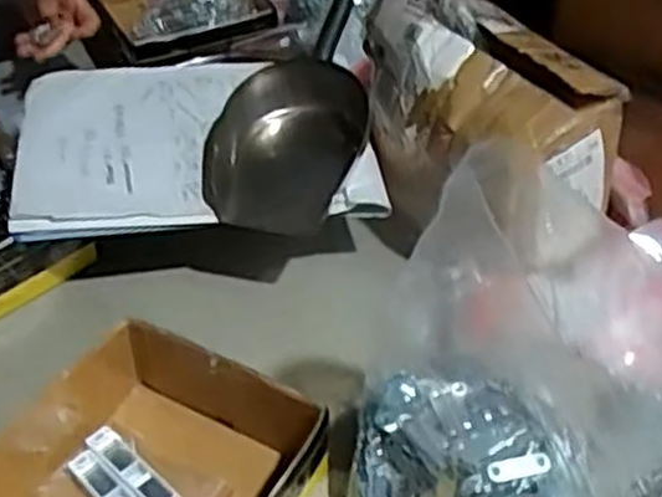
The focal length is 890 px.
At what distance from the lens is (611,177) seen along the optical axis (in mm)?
780

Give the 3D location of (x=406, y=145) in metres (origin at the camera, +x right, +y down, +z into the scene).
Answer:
(0.064, -0.086, 0.756)

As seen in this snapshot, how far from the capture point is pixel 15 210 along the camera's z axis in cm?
70.9

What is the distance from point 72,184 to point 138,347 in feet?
0.623

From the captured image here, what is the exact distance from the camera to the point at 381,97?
2.534 feet

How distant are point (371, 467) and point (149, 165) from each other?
0.341 meters

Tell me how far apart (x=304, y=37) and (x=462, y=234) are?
423mm

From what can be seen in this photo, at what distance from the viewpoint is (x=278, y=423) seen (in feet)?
2.056

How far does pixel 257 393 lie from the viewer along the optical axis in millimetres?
624

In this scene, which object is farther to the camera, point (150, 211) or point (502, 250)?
point (150, 211)

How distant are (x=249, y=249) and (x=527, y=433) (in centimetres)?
31.7

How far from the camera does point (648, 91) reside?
76.6cm

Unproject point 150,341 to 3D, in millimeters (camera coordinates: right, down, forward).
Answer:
(-129, 66, 628)

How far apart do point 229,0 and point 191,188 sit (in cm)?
35.8

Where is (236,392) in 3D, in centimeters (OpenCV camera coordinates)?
(-6.8, 10.3, 63.4)

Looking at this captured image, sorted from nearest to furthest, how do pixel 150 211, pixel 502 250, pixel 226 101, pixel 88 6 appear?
pixel 502 250 < pixel 150 211 < pixel 226 101 < pixel 88 6

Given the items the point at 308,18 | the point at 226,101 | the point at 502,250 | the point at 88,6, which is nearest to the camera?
the point at 502,250

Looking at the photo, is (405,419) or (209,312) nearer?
(405,419)

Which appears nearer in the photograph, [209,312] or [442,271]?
[442,271]

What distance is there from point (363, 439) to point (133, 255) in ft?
0.967

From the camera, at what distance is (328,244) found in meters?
0.806

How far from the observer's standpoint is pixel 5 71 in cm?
100.7

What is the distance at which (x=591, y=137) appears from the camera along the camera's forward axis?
716mm
